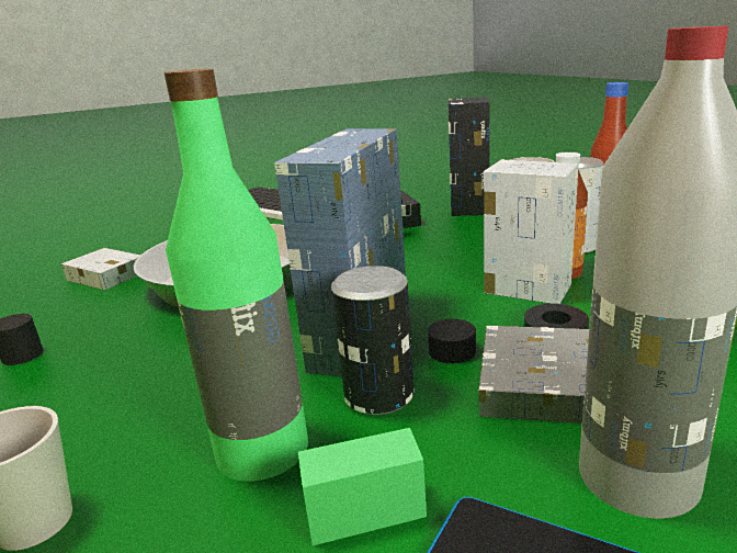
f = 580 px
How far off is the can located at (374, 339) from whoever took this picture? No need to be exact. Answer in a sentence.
The can located at (374, 339) is at a depth of 484 mm.
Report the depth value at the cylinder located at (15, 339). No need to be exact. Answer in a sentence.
The camera is separated from the cylinder located at (15, 339) by 659 mm.
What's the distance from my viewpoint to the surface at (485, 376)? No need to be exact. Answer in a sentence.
The camera's distance to the surface at (485, 376) comes out to 508 mm.
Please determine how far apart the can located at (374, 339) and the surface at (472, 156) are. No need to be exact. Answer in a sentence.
As the crow flies, the can located at (374, 339) to the surface at (472, 156) is 598 mm.
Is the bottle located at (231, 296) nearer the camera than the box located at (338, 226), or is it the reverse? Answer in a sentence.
Out of the bottle located at (231, 296) and the box located at (338, 226), closest to the camera is the bottle.
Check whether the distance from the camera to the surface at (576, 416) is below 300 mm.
no
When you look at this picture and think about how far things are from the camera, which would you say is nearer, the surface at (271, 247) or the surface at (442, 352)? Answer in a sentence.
When the surface at (271, 247) and the surface at (442, 352) are compared by distance to the camera, the closer is the surface at (271, 247).
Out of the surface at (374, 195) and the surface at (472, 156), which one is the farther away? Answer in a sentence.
Of the two, the surface at (374, 195) and the surface at (472, 156), the farther is the surface at (472, 156).
